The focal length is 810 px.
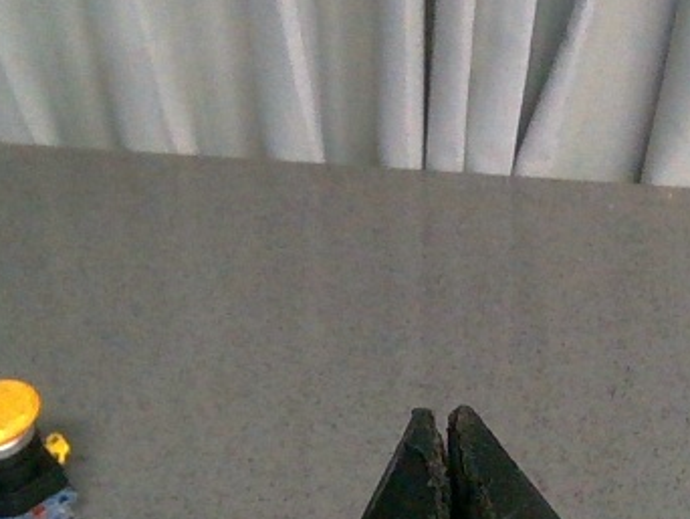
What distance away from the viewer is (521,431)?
42.5cm

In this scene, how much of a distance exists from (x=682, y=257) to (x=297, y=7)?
343 mm

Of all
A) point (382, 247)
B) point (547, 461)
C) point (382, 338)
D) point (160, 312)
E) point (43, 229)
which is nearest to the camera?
point (547, 461)

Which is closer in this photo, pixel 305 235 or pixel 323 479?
pixel 323 479

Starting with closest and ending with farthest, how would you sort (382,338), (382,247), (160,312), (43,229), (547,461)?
(547,461)
(382,338)
(160,312)
(382,247)
(43,229)

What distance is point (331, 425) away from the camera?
17.23 inches

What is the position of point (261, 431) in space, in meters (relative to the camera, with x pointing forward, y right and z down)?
(0.438, -0.045, 0.093)

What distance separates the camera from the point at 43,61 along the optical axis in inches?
29.06

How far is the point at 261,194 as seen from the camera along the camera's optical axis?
2.192 feet

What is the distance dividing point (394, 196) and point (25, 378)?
310 millimetres

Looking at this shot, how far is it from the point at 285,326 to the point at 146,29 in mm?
307

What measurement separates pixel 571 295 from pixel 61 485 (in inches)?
12.86

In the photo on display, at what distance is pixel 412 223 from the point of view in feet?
2.021

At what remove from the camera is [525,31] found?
1.890ft

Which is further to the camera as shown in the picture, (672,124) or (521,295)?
(672,124)

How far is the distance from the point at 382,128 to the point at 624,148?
200 millimetres

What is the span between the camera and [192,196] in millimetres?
670

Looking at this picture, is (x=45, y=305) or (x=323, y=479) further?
(x=45, y=305)

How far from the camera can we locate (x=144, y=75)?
0.697 m

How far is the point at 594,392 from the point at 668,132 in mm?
258

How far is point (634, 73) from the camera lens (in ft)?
1.991

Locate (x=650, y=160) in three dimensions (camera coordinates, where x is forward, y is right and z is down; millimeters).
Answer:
(629, 244, -79)

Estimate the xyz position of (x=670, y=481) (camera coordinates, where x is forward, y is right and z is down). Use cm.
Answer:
(38.8, 16.0, 10.9)
